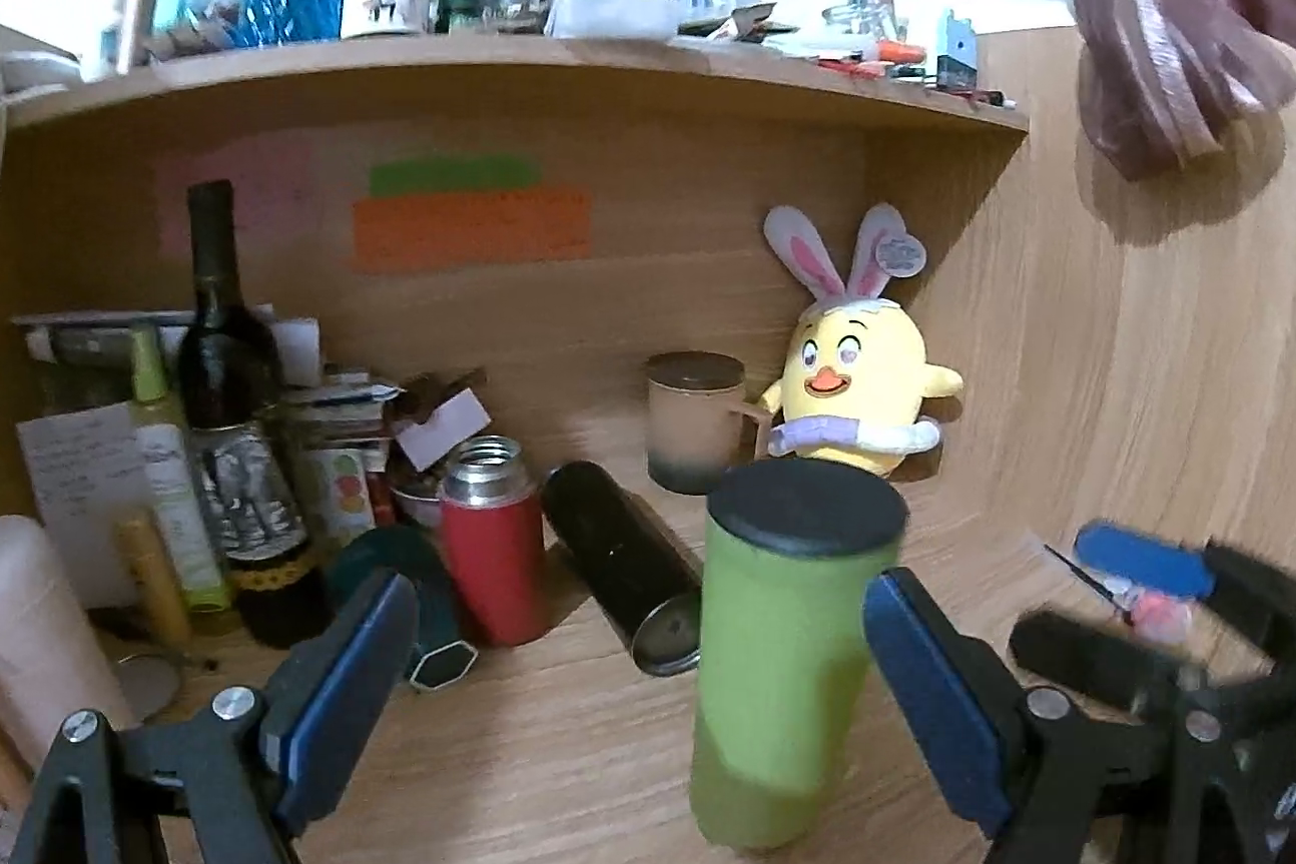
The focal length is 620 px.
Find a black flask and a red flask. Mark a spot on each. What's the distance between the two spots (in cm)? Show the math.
Black flask: at (622, 563), depth ≈ 36.8 cm
Red flask: at (492, 552), depth ≈ 33.7 cm
Gap in the image plane ≈ 7.4 cm
Depth gap = 36.8 - 33.7 = 3.1 cm
Total distance = sqrt(gap in the image plane^2 + depth gap^2) = sqrt(7.4^2 + 3.1^2) = 8.0 cm
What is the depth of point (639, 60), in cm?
29.0
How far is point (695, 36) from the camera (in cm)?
31.9
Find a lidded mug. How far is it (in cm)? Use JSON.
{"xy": [697, 421], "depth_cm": 53.3}
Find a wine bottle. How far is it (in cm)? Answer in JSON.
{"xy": [225, 402], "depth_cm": 28.5}
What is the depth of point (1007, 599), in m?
0.393
